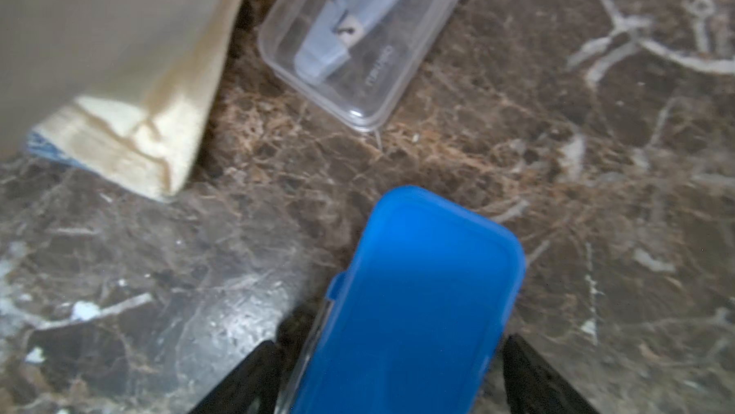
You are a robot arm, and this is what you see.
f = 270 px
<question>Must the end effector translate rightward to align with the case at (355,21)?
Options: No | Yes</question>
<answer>No</answer>
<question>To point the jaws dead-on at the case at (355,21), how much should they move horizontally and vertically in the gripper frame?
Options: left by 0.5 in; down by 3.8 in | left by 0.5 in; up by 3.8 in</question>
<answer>left by 0.5 in; up by 3.8 in</answer>
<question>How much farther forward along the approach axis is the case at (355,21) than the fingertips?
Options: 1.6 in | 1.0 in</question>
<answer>1.6 in</answer>
